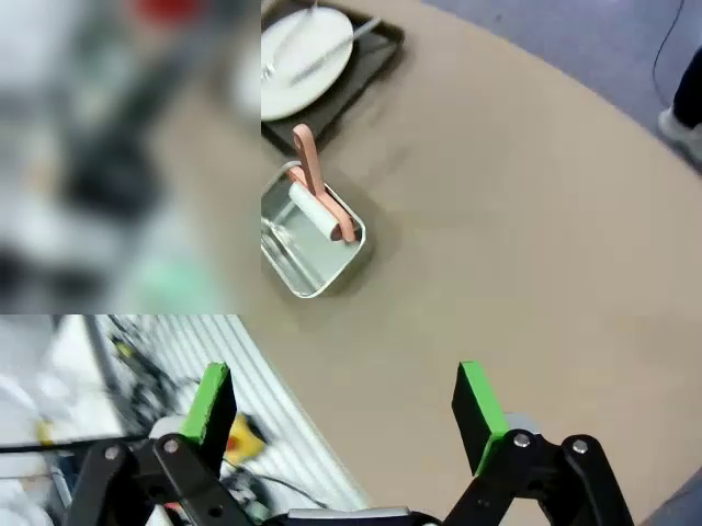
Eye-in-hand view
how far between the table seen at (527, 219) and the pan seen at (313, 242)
About 30.1 centimeters.
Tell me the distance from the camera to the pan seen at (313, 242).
About 58.3 centimeters.
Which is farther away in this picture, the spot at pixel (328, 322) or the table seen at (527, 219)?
The spot at pixel (328, 322).
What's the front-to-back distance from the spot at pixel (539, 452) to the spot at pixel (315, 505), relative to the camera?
About 55.3 centimeters.
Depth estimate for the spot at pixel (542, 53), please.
About 127.1 centimeters.
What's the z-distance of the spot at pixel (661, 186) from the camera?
About 38.2 centimeters.
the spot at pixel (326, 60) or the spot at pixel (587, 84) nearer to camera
The spot at pixel (326, 60).
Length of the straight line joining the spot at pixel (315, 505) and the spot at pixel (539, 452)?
About 68.7 centimeters.
